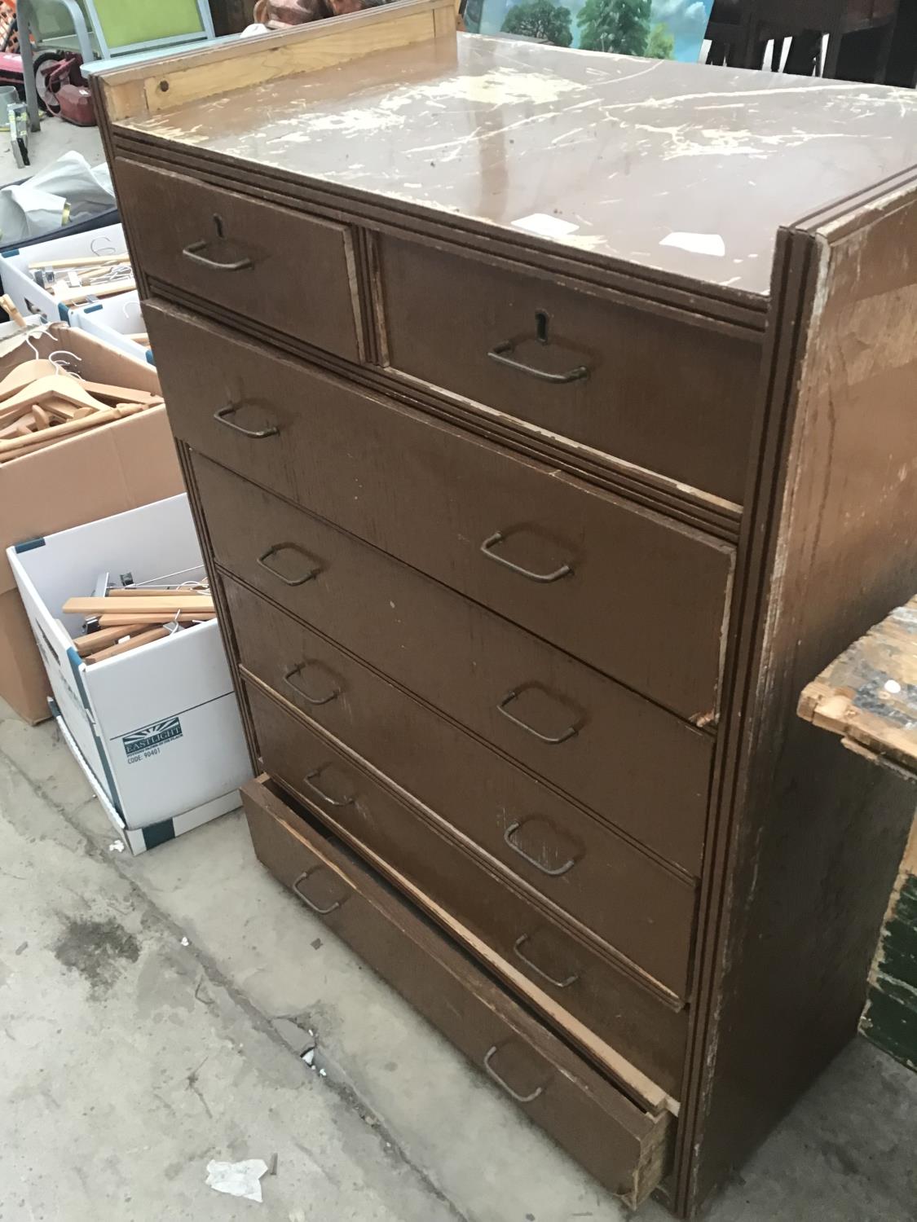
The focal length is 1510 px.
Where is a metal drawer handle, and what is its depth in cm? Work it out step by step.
Position in the image: (533, 369)
Edges: (488, 352), (587, 376)
Size in the image = √((587 - 488)² + (376 - 352)²) = 102 px
Physical size ≈ 8.6 cm
Depth = focal length · physical size / size in the image = 1510 · 8.6 / 102 = 127.3 cm
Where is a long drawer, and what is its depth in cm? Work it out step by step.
Position in the image: (464, 511)
Edges: (151, 335), (718, 643)
Size in the image = √((718 - 151)² + (643 - 335)²) = 645 px
Physical size ≈ 58.5 cm
Depth = focal length · physical size / size in the image = 1510 · 58.5 / 645 = 137.0 cm
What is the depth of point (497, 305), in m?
1.266
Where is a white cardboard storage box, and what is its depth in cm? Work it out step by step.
Position in the image: (139, 691)
Edges: (90, 525), (186, 830)
Size in the image = √((186 - 90)² + (830 - 525)²) = 320 px
Physical size ≈ 43.0 cm
Depth = focal length · physical size / size in the image = 1510 · 43.0 / 320 = 202.9 cm
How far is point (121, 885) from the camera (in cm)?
199.8
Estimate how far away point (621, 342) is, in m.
1.207
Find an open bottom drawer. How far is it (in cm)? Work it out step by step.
Position in the image: (466, 1001)
Edges: (242, 796), (657, 1180)
Size in the image = √((657 - 242)² + (1180 - 796)²) = 565 px
Physical size ≈ 62.6 cm
Depth = focal length · physical size / size in the image = 1510 · 62.6 / 565 = 167.3 cm
